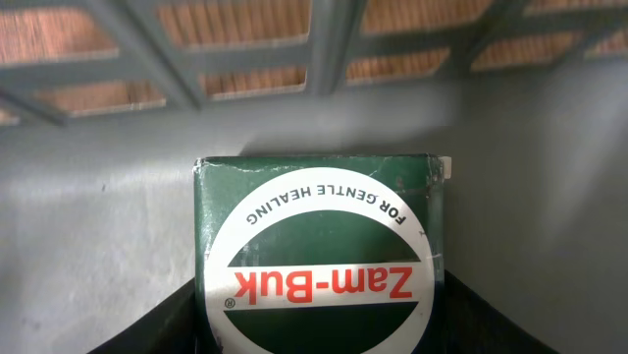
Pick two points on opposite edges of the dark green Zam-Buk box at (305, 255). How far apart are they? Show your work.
True size ≈ 5.6 cm
Opposite edges: (196, 257), (442, 253)
Size in pixels = √((442 − 196)² + (257 − 253)²) = 246 px
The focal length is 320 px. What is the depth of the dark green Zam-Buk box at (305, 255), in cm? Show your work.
Distance from the camera = focal length × true size ÷ size in pixels = 320 × 5.6 ÷ 246 = 7.3 cm
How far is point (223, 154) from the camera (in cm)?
9.8
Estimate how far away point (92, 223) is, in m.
0.10
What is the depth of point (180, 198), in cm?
9.7
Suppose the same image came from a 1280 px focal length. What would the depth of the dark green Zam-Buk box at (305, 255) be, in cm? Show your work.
Distance from the camera = focal length × true size ÷ size in pixels = 1280 × 5.6 ÷ 246 = 29.1 cm
